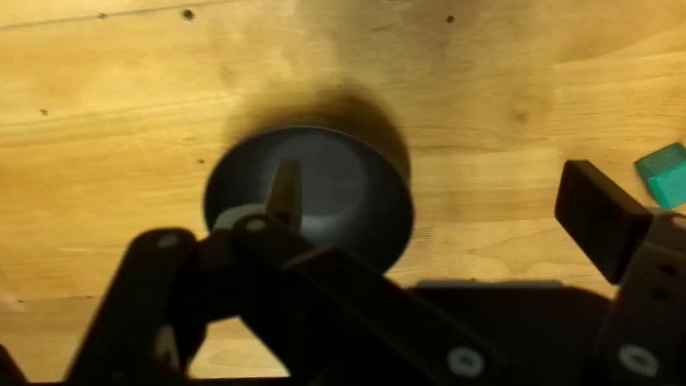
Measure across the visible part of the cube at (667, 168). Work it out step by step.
Actual size ≈ 5.1 cm
Endpoints: (659, 149), (683, 203)
Apparent size = √((683 − 659)² + (203 − 149)²) = 59 px
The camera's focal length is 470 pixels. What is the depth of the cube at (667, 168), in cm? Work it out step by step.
Depth = focal length × actual size ÷ apparent size = 470 × 5.1 ÷ 59 = 40.6 cm
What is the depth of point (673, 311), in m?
0.079
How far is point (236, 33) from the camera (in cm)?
38.8
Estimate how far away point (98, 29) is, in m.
0.395
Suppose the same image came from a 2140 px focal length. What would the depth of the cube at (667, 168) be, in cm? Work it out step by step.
Depth = focal length × actual size ÷ apparent size = 2140 × 5.1 ÷ 59 = 185.0 cm
